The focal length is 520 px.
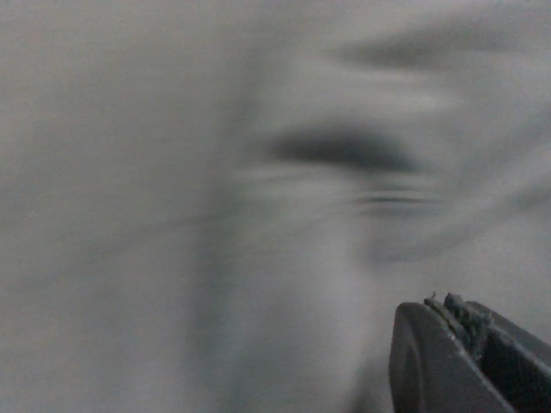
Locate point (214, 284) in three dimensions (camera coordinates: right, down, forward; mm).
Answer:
(-20, 26, 171)

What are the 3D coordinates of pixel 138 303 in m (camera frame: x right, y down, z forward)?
(-0.045, 0.032, 0.169)

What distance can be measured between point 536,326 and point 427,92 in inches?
3.43

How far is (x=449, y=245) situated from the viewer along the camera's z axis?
0.18 m

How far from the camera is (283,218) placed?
173 mm

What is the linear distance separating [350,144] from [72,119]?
9.4 cm

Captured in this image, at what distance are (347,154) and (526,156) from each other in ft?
0.20

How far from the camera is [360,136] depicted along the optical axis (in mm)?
177

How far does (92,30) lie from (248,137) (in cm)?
6.4

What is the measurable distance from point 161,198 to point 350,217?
0.209 feet

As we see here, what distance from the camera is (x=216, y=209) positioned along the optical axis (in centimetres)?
17.3

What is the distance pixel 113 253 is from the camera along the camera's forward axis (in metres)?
0.17

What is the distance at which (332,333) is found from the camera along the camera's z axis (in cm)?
17.3

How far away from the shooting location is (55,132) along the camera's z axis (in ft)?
0.56

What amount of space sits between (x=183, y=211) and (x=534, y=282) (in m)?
0.12

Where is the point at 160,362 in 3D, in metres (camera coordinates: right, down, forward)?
(-0.038, 0.052, 0.168)

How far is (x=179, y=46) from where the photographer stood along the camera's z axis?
17.4cm

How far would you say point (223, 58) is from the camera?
17.5 cm
